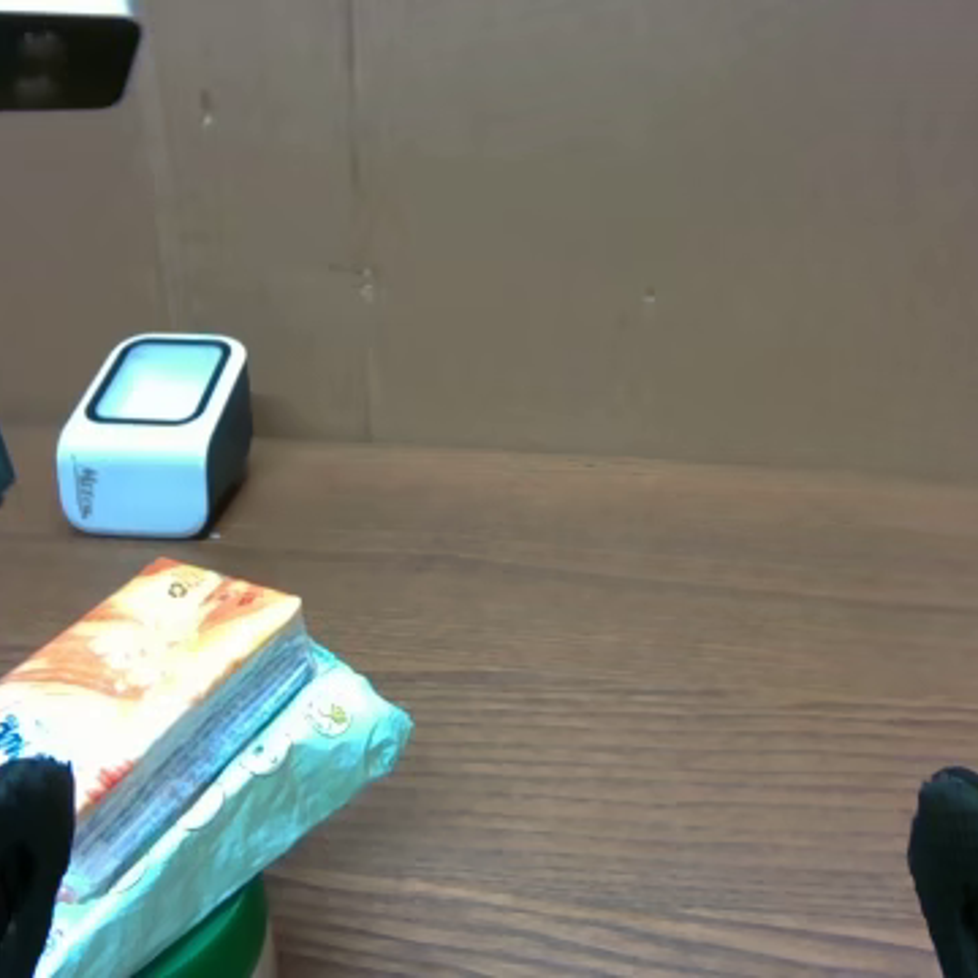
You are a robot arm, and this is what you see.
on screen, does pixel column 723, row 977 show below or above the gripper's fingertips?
below
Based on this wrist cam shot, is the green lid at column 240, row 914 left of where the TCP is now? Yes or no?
yes
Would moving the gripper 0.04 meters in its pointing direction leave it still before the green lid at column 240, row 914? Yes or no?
yes
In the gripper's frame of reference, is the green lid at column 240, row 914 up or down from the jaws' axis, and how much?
down: 0.102 meters
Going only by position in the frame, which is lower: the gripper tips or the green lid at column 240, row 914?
the green lid at column 240, row 914
